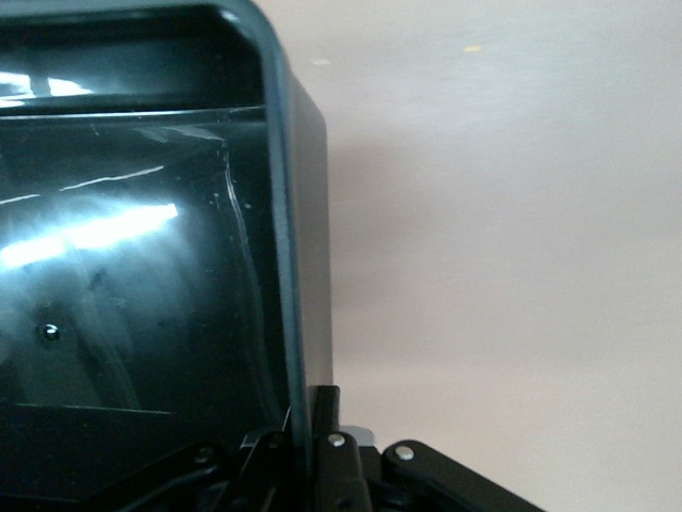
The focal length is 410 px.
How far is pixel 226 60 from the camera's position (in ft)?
0.395

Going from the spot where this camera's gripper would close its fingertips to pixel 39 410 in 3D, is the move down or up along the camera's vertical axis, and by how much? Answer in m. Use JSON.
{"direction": "down", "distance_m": 0.023}

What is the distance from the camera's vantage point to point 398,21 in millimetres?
293

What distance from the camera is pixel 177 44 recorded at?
4.39 inches

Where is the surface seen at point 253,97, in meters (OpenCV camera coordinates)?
(-0.036, -0.063, 0.161)

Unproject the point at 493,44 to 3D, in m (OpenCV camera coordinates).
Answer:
(0.107, -0.152, 0.291)

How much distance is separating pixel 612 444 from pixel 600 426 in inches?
0.90

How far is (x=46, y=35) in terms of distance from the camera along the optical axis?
110 millimetres

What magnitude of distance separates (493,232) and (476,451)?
214 mm

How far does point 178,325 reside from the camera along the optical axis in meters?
0.207

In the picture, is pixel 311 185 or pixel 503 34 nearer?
pixel 311 185

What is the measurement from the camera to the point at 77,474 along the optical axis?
0.219 m

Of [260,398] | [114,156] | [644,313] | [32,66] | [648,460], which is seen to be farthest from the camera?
[648,460]

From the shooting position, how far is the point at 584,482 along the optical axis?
0.388m

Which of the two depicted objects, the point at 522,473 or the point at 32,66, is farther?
the point at 522,473

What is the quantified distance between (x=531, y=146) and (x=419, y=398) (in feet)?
0.774

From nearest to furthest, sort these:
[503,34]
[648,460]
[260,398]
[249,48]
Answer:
[249,48] < [260,398] < [503,34] < [648,460]

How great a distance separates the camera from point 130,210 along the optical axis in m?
0.193

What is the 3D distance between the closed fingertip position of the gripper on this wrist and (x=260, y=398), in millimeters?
59

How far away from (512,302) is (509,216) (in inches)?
2.90

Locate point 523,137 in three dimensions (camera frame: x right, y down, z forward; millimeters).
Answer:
(135, -90, 307)

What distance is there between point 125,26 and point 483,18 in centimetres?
26.7

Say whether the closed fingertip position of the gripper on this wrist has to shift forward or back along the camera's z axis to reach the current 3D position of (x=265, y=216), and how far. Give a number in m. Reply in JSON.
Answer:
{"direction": "forward", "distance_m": 0.023}

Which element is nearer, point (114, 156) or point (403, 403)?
point (114, 156)

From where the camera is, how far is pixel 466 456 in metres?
0.393

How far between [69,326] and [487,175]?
0.957 ft

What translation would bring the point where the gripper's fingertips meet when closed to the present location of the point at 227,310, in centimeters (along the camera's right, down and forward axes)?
(-4.7, -3.3, 4.0)
